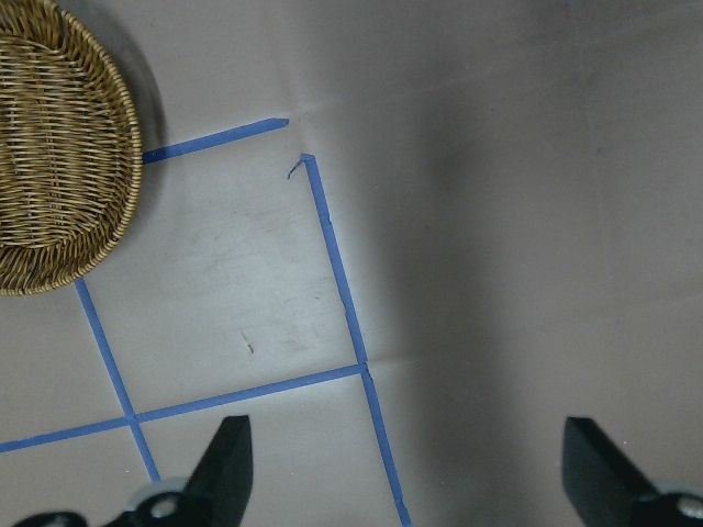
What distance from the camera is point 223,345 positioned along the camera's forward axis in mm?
480

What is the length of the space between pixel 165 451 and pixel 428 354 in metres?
0.28

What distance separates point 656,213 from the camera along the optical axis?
1.457ft

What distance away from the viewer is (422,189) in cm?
44.3

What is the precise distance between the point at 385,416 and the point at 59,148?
1.244 feet

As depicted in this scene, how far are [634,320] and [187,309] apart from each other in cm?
41.2

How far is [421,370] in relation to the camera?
0.48 metres

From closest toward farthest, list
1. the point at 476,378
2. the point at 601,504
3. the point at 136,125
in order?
the point at 601,504 < the point at 136,125 < the point at 476,378

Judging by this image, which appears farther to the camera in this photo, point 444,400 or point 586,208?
point 444,400

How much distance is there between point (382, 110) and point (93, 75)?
0.777ft

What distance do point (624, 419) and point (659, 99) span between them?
0.968ft

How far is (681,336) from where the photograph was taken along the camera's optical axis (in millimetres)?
470

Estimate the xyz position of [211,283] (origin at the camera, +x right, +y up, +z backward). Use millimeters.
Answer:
(-131, -17, -466)

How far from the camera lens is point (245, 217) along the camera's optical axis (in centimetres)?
45.2

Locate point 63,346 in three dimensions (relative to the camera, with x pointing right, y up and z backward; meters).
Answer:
(-0.276, -0.077, -0.483)

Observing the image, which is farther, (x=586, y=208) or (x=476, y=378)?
(x=476, y=378)

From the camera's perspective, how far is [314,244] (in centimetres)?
45.6

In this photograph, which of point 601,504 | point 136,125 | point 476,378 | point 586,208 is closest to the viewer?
point 601,504

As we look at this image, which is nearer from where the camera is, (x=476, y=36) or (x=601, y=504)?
(x=601, y=504)

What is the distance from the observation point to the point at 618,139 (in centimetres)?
43.0

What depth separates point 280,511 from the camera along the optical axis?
52.0 cm

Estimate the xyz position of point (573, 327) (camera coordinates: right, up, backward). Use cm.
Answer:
(20.2, -5.7, -46.9)

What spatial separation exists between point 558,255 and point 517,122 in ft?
0.40
